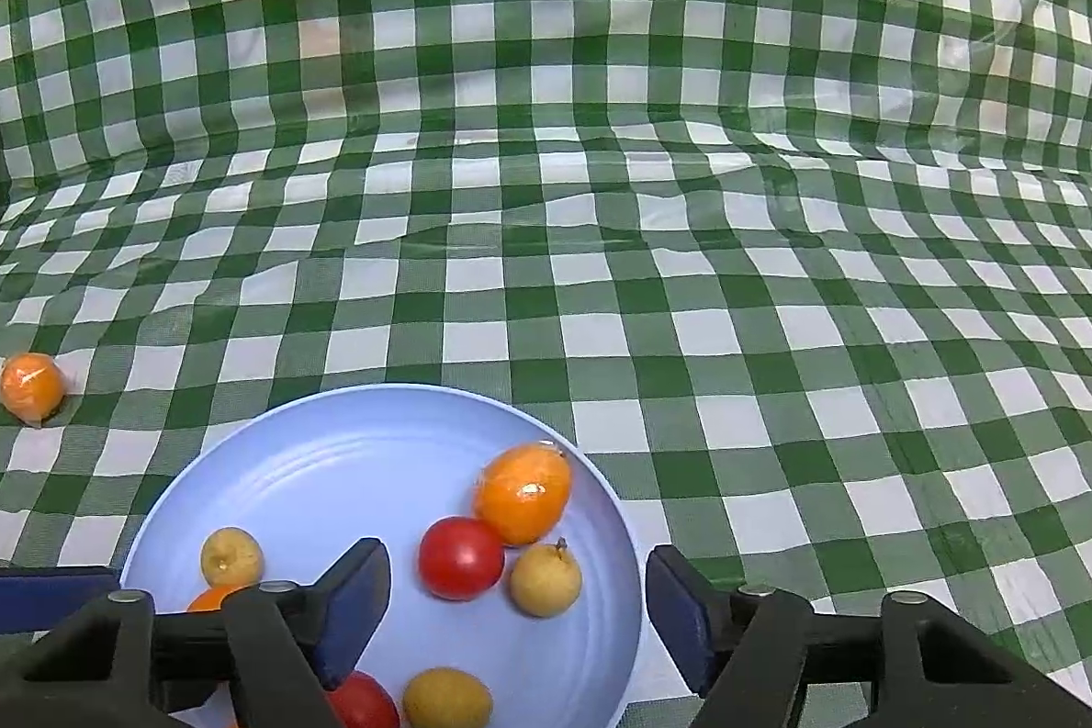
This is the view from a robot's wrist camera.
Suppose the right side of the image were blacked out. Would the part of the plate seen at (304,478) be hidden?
No
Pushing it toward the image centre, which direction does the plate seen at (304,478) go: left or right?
Right
